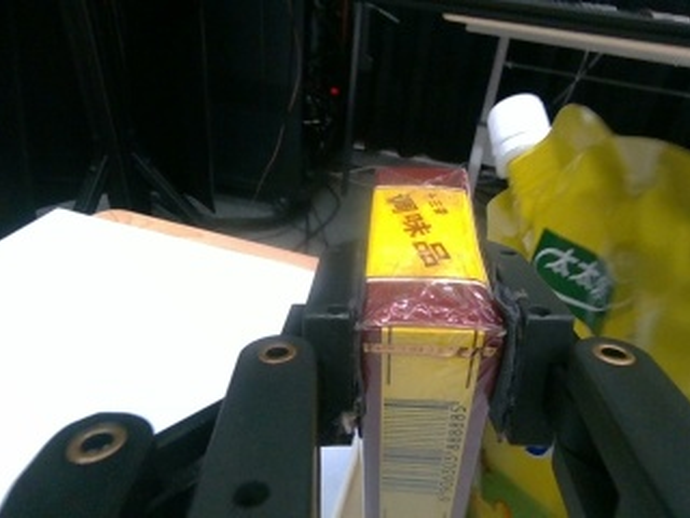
Q: Range to the yellow spouted pouch located at (604, 268) (millimetres)?
A: 120 mm
Q: Roughly how far is pixel (74, 98) from the yellow spouted pouch located at (604, 268) in the actual scene (millimetres)?
A: 1417 mm
Q: What's the range from the camera to pixel (108, 214) (millimetres)?
A: 477 mm
Q: Tell me the distance between the camera and pixel (74, 98). Answer in millimetres.
A: 1239 mm
Q: what is distance of pixel (430, 391) to the camera
Answer in millimetres.
A: 83 mm
